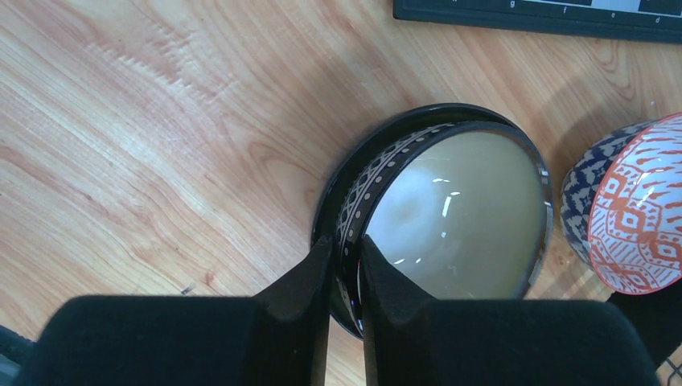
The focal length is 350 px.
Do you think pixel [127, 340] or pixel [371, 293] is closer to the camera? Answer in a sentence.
Between pixel [127, 340] and pixel [371, 293], the one that comes first in depth is pixel [127, 340].
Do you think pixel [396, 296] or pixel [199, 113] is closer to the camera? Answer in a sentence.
Between pixel [396, 296] and pixel [199, 113], the one that comes first in depth is pixel [396, 296].
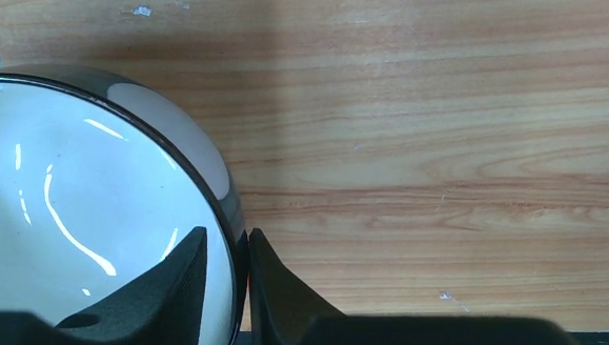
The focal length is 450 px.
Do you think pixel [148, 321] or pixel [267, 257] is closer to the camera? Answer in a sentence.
Between pixel [148, 321] and pixel [267, 257], the one that comes first in depth is pixel [148, 321].
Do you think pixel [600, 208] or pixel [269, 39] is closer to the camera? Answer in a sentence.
Between pixel [600, 208] and pixel [269, 39], the one that comes first in depth is pixel [269, 39].
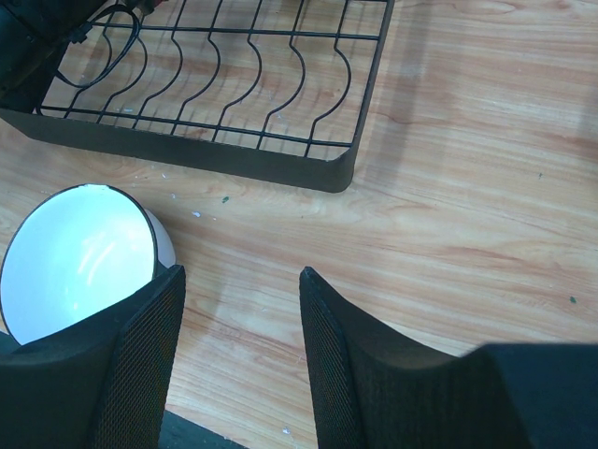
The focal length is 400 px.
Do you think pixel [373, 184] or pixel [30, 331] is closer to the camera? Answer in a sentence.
Between pixel [373, 184] and pixel [30, 331], the one that comes first in depth is pixel [30, 331].
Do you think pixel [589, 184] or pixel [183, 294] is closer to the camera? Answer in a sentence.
Between pixel [589, 184] and pixel [183, 294], the one that comes first in depth is pixel [183, 294].
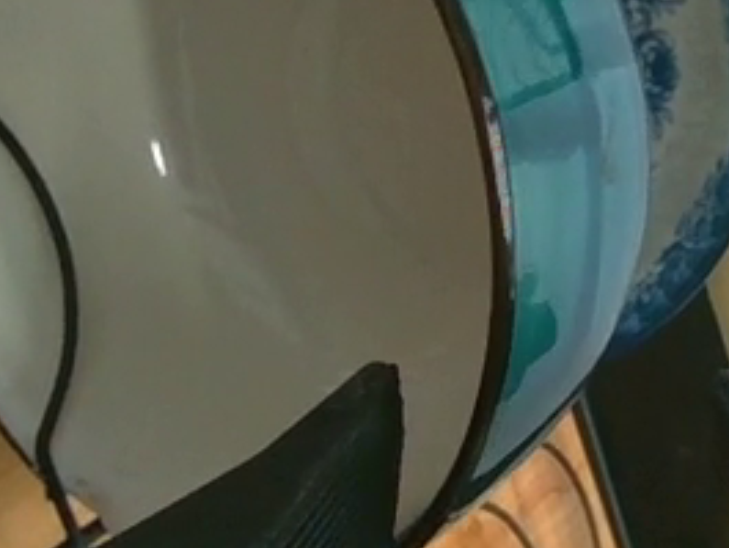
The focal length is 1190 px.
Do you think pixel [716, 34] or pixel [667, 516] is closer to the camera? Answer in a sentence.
Between pixel [716, 34] and pixel [667, 516], the one that comes first in depth is pixel [716, 34].
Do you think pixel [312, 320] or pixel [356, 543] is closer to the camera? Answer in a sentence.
Between pixel [312, 320] and pixel [356, 543], the one that comes first in depth is pixel [356, 543].
